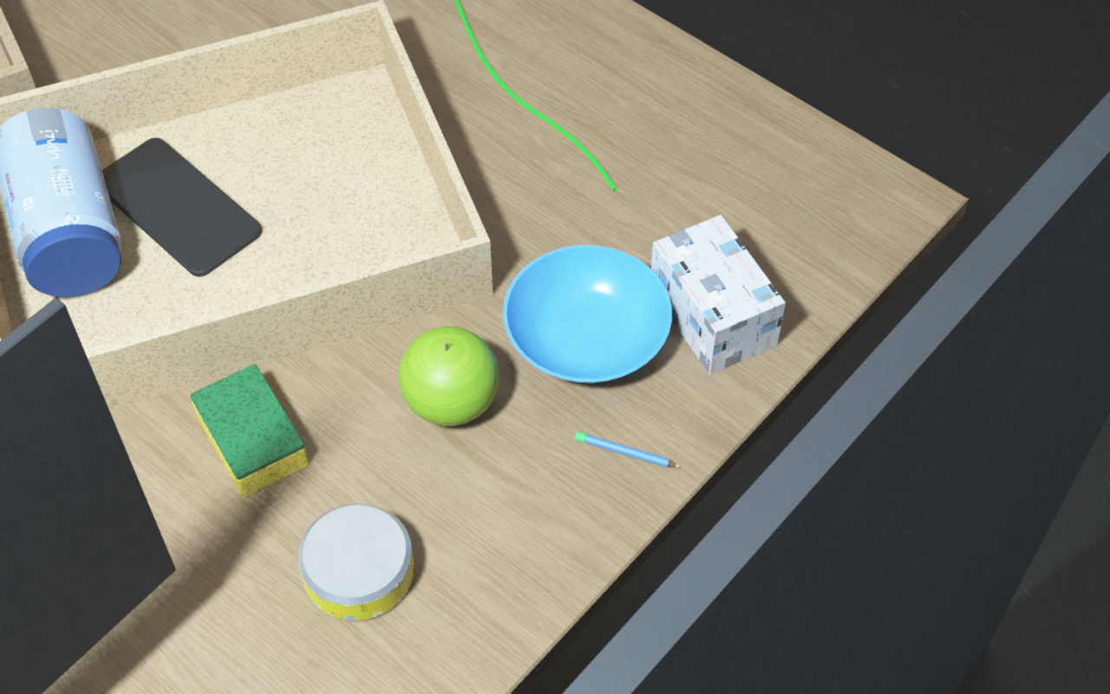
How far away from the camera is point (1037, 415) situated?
3.707 feet

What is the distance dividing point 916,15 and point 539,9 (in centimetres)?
116.1

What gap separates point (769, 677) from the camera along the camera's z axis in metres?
0.859

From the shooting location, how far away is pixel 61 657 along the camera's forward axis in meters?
1.093

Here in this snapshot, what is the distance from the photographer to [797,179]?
57.91 inches

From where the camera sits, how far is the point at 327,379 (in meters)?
1.348

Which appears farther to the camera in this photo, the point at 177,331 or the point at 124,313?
the point at 124,313

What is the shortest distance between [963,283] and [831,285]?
2.176 feet

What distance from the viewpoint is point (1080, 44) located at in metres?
2.540

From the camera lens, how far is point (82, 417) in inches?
37.85

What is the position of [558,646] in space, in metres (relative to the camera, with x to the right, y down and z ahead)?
(0.003, 0.225, 1.226)

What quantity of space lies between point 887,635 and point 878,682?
0.130 meters

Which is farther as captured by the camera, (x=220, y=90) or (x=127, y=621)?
(x=220, y=90)

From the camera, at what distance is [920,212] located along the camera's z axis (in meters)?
1.449

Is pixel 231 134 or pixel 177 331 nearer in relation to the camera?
pixel 177 331

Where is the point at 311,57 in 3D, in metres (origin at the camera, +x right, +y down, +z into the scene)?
(-0.225, -0.268, 1.509)

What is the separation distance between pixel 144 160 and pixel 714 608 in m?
0.956
